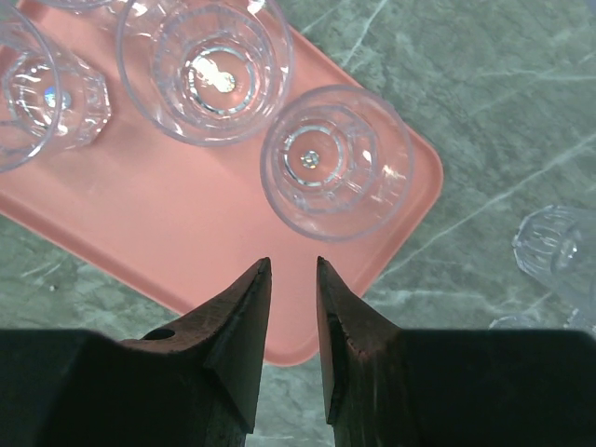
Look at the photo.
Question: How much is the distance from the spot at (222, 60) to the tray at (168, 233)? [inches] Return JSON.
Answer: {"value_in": 5.2}

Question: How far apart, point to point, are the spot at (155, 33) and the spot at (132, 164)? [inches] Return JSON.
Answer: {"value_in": 3.6}

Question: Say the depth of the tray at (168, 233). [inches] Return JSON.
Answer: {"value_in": 11.0}

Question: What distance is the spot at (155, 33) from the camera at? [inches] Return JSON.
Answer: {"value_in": 9.6}

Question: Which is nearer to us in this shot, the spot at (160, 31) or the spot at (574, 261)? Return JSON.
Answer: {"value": "spot at (160, 31)"}

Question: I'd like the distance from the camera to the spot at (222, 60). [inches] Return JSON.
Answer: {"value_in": 10.1}

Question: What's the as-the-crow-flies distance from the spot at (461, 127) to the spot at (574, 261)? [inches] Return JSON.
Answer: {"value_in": 7.0}

